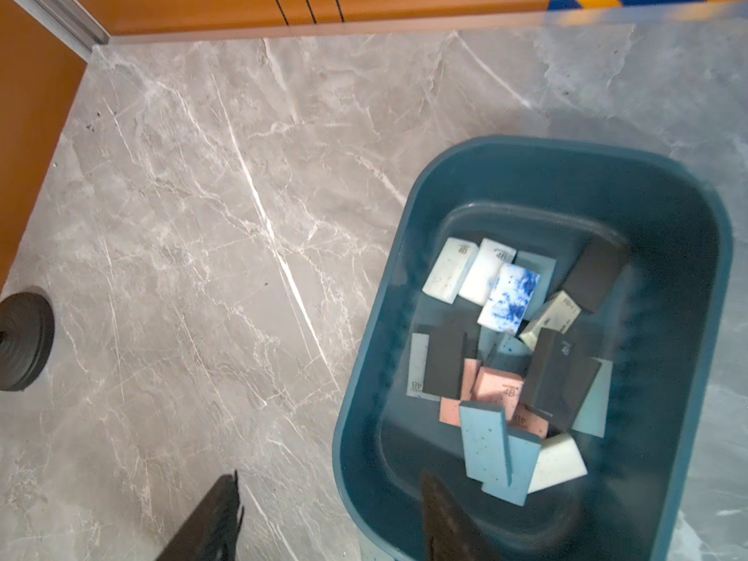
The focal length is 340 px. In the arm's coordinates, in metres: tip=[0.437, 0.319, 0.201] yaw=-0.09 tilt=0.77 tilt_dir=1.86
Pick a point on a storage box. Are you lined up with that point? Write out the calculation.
Storage box: pixel (539, 153)
Where the gripper would land, going straight down: (410, 428)
Gap right in the picture ≈ 0.093 m
Gap up in the picture ≈ 0.159 m
Picture right, in the arm's axes = (cos(yaw), sin(yaw)) = (cos(-0.09), sin(-0.09)) = (0.996, -0.090)
Picture up, in the arm's axes = (-sin(yaw), cos(yaw)) = (0.090, 0.996)
Move = gap right × picture right + gap up × picture up = 0.093 × (0.996, -0.090) + 0.159 × (0.090, 0.996) = (0.107, 0.150) m
Target = tip + move = (0.437, 0.319) + (0.107, 0.150) = (0.544, 0.469) m
Distance to move = √(0.107² + 0.150²) = 0.184 m
Lined up (within 0.02 m)? 0.184 ≥ 0.02, so no
